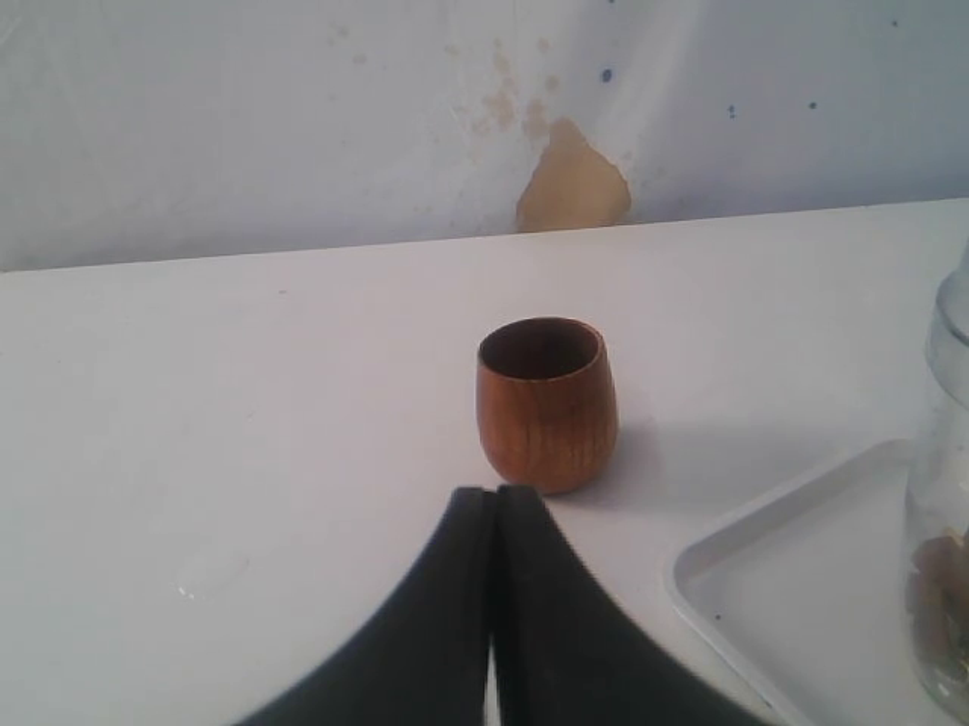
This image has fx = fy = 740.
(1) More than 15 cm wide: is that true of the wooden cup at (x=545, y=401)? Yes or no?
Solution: no
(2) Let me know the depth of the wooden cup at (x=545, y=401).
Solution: About 359 mm.
